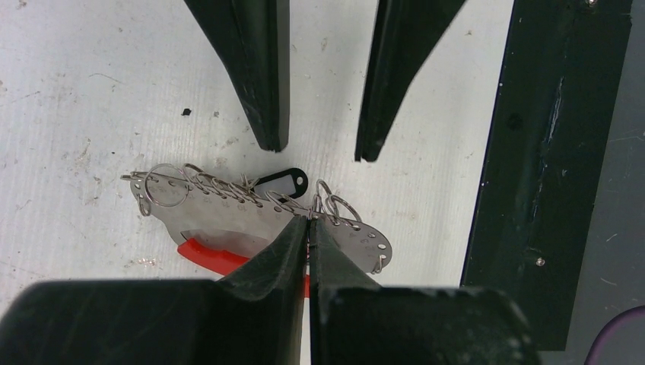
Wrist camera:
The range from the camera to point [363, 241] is 16.4 centimeters.
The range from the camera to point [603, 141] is 31.4 centimeters.
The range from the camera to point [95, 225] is 21.0 centimeters.
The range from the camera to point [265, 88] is 9.7 centimeters.
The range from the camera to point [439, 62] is 26.3 centimeters.
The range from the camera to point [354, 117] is 24.9 centimeters.
